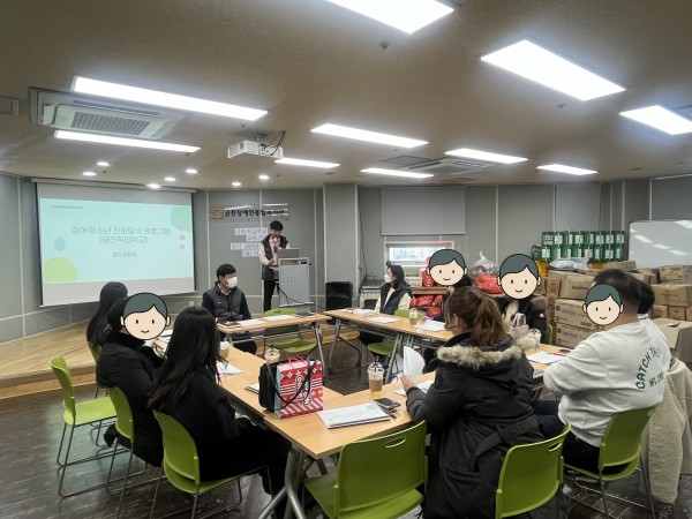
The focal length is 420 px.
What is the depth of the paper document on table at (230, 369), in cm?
282.8
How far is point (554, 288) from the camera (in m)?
6.766
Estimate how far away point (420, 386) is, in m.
2.369
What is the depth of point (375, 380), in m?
2.316
